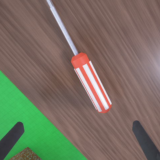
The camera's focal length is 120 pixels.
Depth reading at the screwdriver at 85,70? Round it. 10 cm
What is the distance between the camera and the surface at 77,158? Round it. 117 cm
depth from camera for the surface at 119,12
Round it. 10 cm
